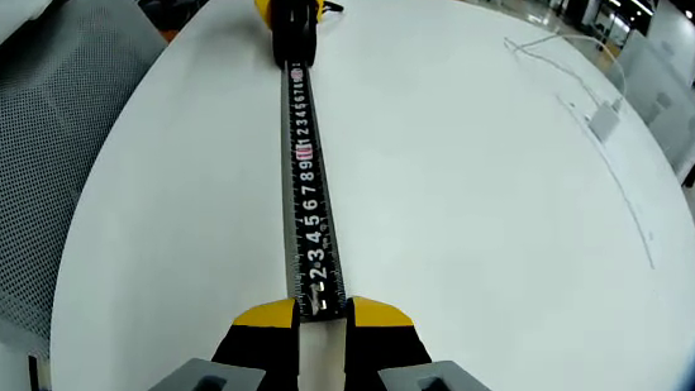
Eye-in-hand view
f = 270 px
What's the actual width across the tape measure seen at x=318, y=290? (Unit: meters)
The tape measure seen at x=318, y=290: about 0.027 meters.
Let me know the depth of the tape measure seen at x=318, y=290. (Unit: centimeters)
Roughly 11.7 centimeters.
